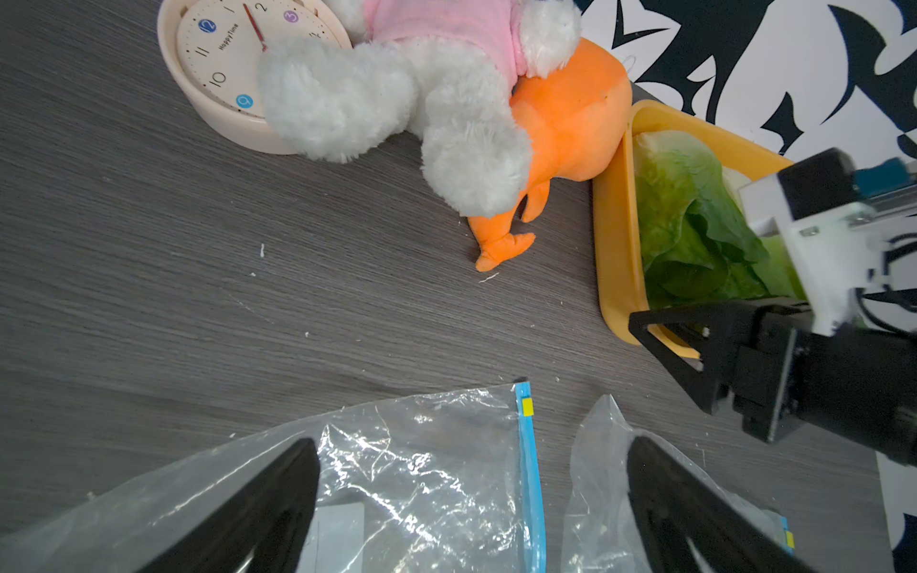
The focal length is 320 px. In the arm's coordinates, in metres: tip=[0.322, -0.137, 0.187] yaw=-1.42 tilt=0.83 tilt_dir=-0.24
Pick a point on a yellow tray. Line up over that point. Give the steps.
Yellow tray: at (619, 265)
Going straight down, the gripper lands at: (383, 405)
Gap right in the picture ≈ 0.203 m
Gap up in the picture ≈ 0.113 m
Picture right, in the arm's axes = (cos(yaw), sin(yaw)) = (cos(-1.42), sin(-1.42)) = (0.150, -0.989)
Picture up, in the arm's axes = (-sin(yaw), cos(yaw)) = (0.989, 0.150)
Move = gap right × picture right + gap up × picture up = 0.203 × (0.150, -0.989) + 0.113 × (0.989, 0.150) = (0.142, -0.184) m
Goal = tip + move = (0.322, -0.137) + (0.142, -0.184) = (0.464, -0.321) m
Length of the move = √(0.142² + (-0.184)²) = 0.232 m
Lined up to begin with (within 0.02 m)? 0.232 ≥ 0.02, so no
